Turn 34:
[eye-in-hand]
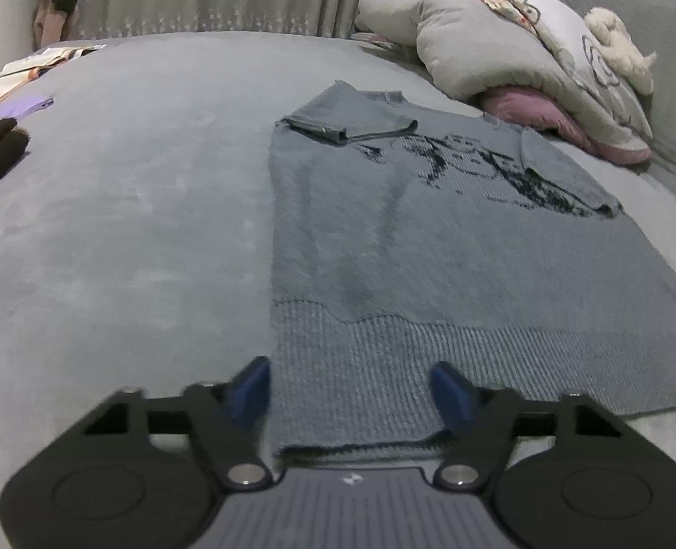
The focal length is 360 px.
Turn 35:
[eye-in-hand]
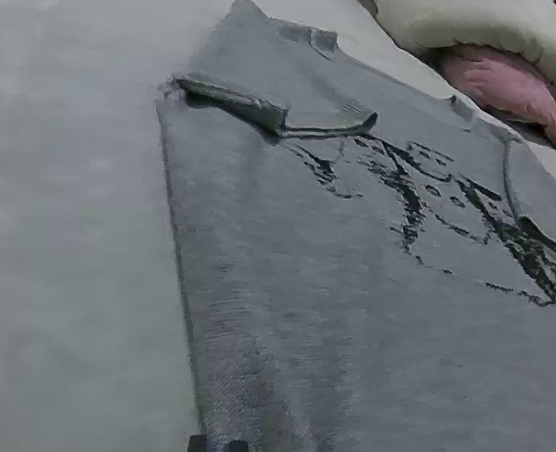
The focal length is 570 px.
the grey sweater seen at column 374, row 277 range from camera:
26.8 centimeters
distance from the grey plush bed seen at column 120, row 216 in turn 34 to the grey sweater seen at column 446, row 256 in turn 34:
21.8 centimeters
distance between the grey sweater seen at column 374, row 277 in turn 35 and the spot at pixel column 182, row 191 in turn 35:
9.8 centimeters
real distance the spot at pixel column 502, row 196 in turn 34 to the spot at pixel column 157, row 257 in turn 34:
29.8 centimeters
